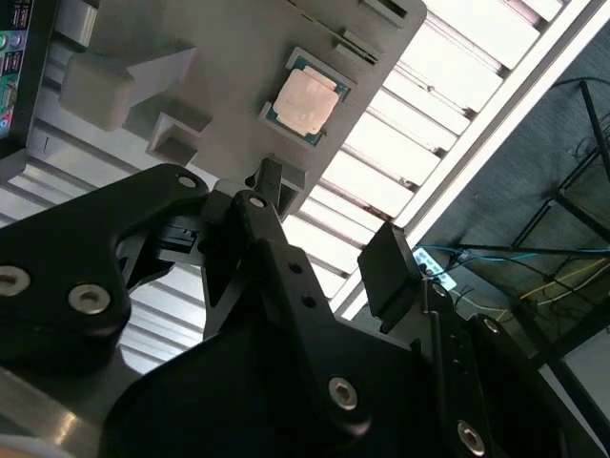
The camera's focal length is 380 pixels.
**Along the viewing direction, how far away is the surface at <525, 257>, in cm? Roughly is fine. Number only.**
136

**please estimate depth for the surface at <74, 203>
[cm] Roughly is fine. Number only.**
8

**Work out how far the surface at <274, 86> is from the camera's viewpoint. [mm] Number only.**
309

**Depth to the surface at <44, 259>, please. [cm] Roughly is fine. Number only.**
6

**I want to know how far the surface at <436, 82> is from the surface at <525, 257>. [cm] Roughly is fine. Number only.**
128

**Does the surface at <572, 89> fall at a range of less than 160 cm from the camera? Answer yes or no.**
yes

